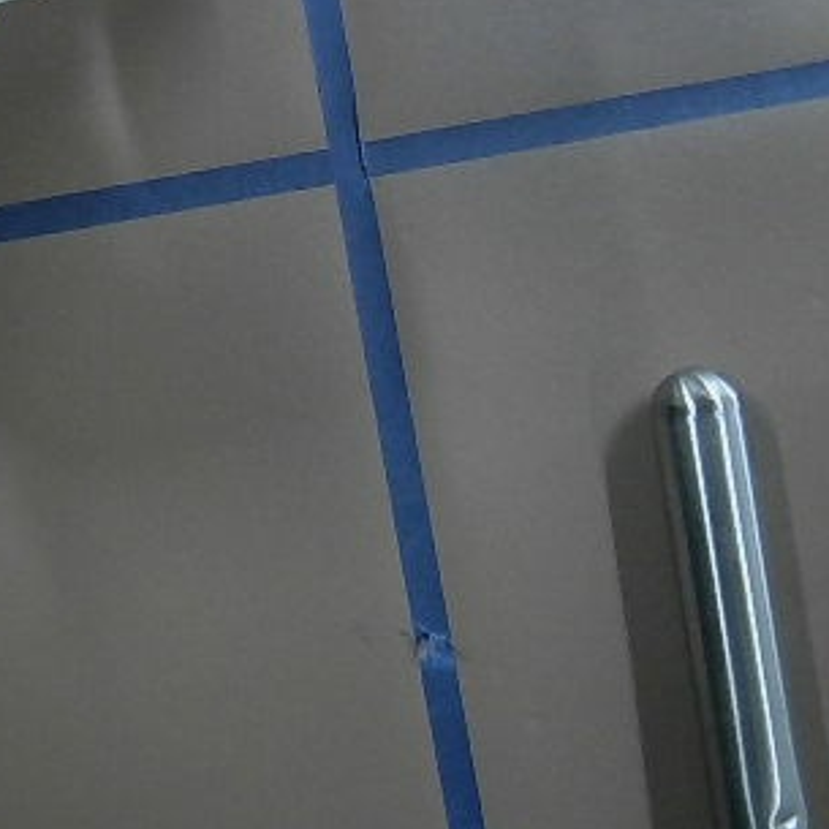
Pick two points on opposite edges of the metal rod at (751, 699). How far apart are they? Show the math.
Physical span ≈ 2.0 cm
Endpoints: (708, 707), (786, 694)
Span in pixels = √((786 - 708)² + (707 - 694)²) = 79 px
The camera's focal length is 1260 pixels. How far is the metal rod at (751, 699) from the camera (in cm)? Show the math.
Depth = focal length · physical span / span in pixels = 1260 · 2.0 / 79 = 31.9 cm
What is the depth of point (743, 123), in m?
0.343
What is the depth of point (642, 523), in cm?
34.4
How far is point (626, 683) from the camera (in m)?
0.344
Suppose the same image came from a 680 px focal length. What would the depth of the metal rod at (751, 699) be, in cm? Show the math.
Depth = focal length · physical span / span in pixels = 680 · 2.0 / 79 = 17.2 cm
